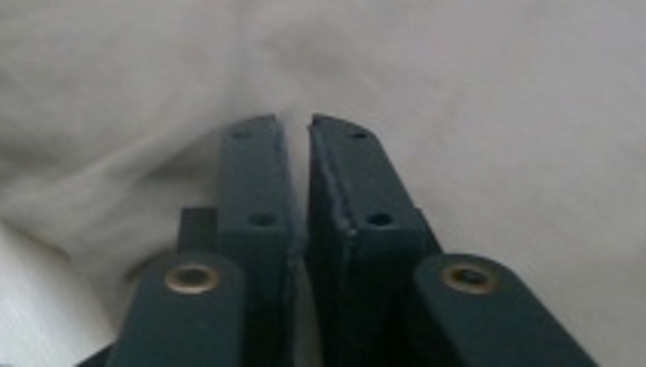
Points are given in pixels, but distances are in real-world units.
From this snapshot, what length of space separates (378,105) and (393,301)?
2.01 inches

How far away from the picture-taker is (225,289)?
6.9cm

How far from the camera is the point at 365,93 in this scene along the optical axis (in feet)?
0.40

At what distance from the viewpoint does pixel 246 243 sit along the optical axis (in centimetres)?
7.6

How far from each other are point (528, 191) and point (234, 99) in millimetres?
55

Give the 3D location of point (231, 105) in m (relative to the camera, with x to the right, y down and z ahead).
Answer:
(-0.015, -0.012, 0.105)

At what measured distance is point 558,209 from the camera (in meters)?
0.12

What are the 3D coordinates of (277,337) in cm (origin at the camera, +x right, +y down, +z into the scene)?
(-0.6, 1.8, 8.0)

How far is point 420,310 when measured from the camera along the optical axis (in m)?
0.07

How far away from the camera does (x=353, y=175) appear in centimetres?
8.6

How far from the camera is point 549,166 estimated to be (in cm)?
13.0

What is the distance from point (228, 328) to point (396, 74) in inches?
2.99

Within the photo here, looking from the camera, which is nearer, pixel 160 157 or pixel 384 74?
pixel 160 157

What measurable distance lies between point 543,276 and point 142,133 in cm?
6.8

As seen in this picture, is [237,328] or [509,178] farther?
[509,178]

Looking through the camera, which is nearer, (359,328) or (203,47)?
(359,328)

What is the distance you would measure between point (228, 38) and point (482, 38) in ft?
0.19

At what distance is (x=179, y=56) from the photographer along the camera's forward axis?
0.357 feet

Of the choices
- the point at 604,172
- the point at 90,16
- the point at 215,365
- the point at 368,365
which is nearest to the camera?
the point at 215,365

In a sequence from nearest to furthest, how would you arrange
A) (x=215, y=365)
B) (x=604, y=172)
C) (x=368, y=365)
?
(x=215, y=365)
(x=368, y=365)
(x=604, y=172)

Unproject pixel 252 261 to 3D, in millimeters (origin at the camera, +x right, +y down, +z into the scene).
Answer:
(-8, 9, 77)

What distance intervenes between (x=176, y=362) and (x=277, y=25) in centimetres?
7.8

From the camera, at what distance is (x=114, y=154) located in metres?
0.09
